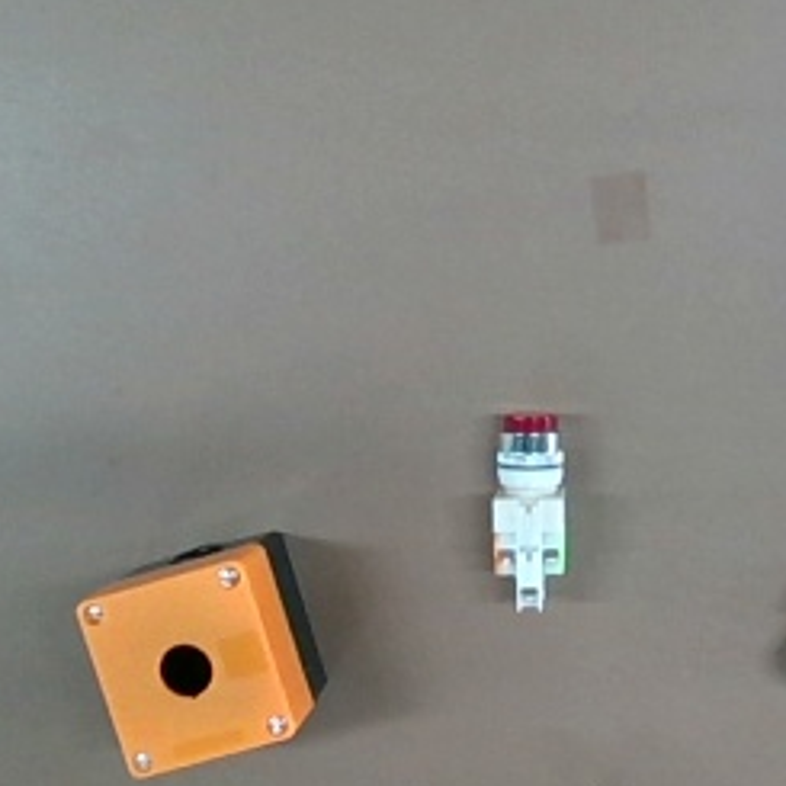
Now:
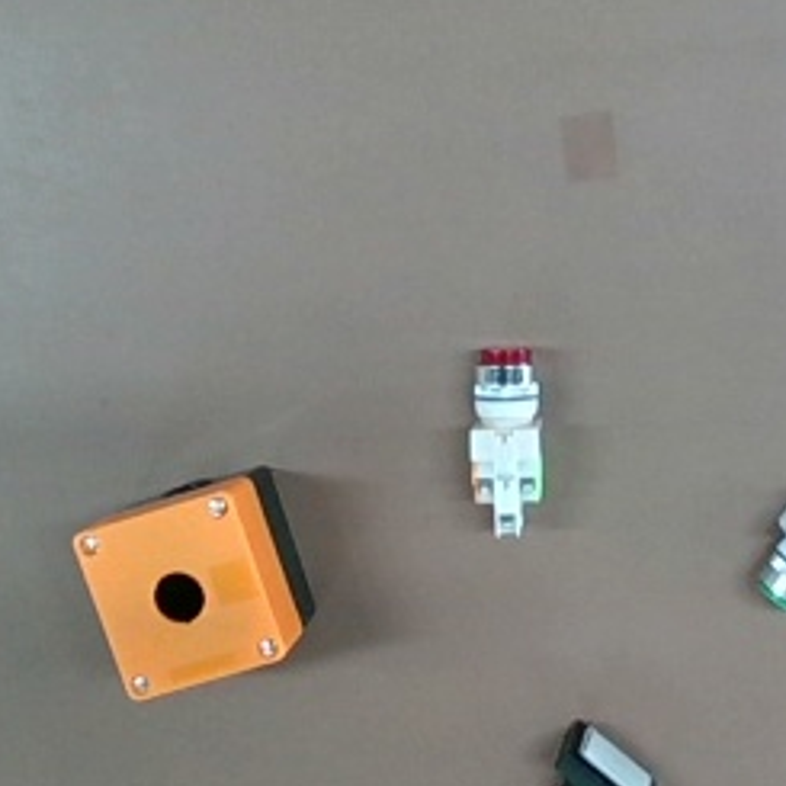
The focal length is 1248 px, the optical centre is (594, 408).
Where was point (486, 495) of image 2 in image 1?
[507, 567]
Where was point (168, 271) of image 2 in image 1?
[183, 328]
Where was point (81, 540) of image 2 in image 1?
[86, 609]
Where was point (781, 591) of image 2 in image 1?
out of view
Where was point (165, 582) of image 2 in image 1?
[171, 654]
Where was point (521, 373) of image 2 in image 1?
[546, 441]
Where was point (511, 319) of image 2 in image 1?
[537, 384]
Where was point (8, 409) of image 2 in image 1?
[12, 467]
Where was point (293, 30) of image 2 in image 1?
[318, 83]
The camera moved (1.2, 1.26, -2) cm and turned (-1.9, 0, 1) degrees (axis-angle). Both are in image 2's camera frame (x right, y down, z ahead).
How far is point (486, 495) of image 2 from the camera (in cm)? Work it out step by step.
Same point in image 1: (507, 567)
Lens distortion: small
Corrected for the turn = (507, 567) rotated by (1.9, 0, -1) degrees = (510, 527)
Parallax in y = 527 - 495 = 32 px
Pixels from centre = 527 - 408 = 119 px
Depth = (focal length · move down - pixels from centre · move ahead) / parallax = (1248 · 1.26 - 119 · (-2)) / 32 = (1572.48 - (-238)) / 32 = 1810.48 / 32 = 56.6 cm
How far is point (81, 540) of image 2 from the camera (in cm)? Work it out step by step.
Same point in image 1: (86, 609)
Lens distortion: small
Corrected for the turn = (86, 609) rotated by (1.9, 0, -1) degrees = (92, 576)
Parallax in y = 576 - 540 = 36 px
Pixels from centre = 576 - 408 = 168 px
Depth = (focal length · move down - pixels from centre · move ahead) / parallax = (1248 · 1.26 - 168 · (-2)) / 36 = (1572.48 - (-336)) / 36 = 1908.48 / 36 = 53.0 cm
